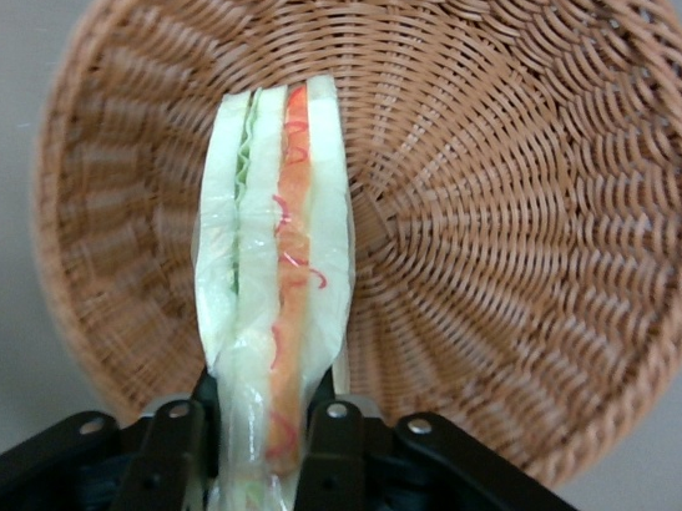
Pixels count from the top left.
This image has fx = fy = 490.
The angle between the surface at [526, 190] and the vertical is 82°.
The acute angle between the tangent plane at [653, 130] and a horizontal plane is 65°.
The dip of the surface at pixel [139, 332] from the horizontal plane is 54°.
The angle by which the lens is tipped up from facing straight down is 17°.
